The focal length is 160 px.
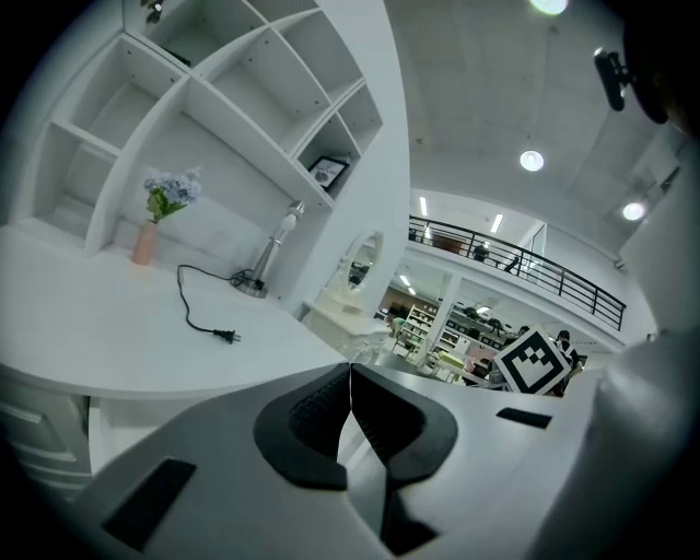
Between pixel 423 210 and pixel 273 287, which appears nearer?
pixel 273 287

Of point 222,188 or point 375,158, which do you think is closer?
point 222,188

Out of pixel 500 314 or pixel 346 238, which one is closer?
pixel 346 238

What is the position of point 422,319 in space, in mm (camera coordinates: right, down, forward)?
(2322, 1143, 4815)

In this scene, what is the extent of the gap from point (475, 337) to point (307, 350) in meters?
4.027

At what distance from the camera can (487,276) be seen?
302.4cm

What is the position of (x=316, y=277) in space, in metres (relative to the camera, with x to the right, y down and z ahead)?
(-0.215, -0.041, 1.131)

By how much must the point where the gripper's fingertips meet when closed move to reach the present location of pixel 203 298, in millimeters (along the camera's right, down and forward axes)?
(-414, -11, 272)

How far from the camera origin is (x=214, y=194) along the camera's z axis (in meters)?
0.488

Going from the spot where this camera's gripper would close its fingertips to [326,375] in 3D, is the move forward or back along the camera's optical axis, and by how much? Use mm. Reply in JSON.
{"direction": "back", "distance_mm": 23}

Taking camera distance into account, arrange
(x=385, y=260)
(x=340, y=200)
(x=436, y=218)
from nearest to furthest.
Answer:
1. (x=340, y=200)
2. (x=385, y=260)
3. (x=436, y=218)

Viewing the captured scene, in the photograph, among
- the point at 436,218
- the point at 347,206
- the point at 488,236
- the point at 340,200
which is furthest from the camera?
the point at 436,218

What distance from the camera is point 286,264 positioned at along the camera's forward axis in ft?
2.441

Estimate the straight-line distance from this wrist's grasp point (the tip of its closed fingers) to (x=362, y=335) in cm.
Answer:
95.9

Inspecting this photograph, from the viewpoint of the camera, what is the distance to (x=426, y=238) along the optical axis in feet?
12.751

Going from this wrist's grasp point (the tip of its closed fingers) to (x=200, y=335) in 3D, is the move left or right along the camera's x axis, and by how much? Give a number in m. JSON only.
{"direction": "left", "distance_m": 0.294}

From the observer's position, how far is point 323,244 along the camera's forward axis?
1.054 metres

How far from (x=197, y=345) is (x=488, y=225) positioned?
620.0 cm

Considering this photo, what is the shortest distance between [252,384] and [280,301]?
0.506 metres

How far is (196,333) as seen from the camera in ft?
0.817

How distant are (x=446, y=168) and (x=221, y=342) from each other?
5.868m

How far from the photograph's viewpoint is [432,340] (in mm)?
3248

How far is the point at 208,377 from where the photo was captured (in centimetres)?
18.2

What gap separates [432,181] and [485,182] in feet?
4.862

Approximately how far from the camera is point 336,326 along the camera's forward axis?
3.204ft

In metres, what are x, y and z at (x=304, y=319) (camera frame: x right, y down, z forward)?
(-0.298, 0.255, 1.110)

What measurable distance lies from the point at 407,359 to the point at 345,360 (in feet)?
12.941
